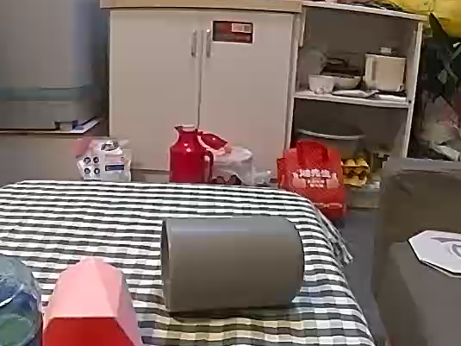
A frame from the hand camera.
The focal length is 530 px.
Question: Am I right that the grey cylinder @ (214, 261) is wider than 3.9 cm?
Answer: Yes.

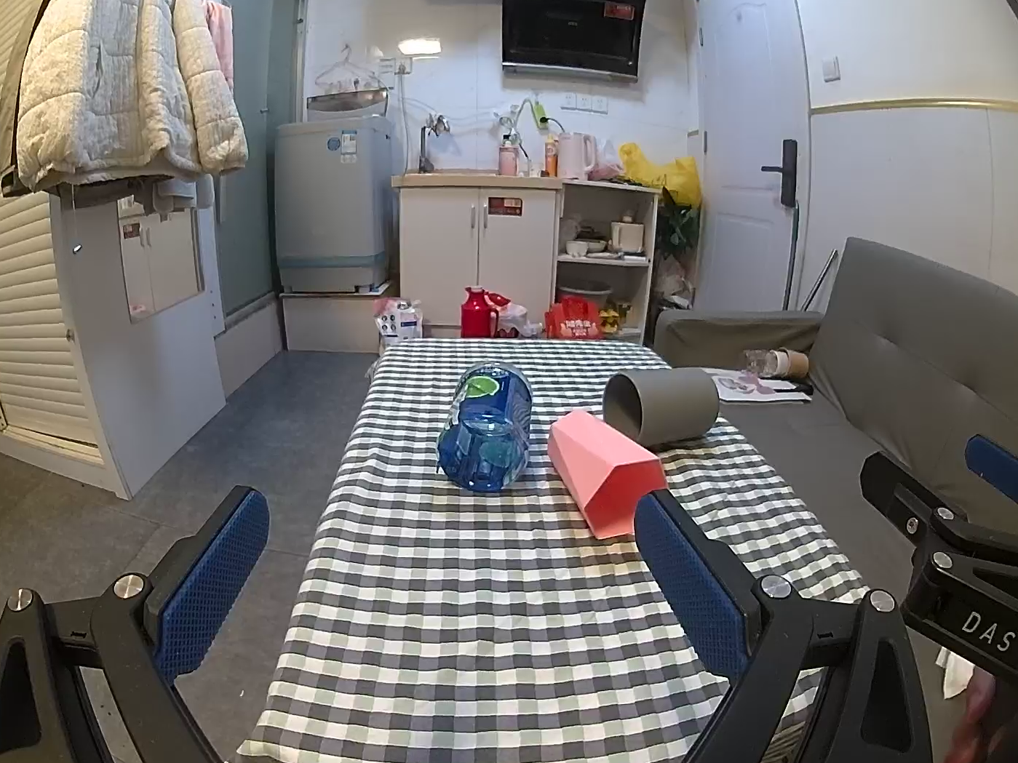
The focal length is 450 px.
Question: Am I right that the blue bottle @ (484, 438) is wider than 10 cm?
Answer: No.

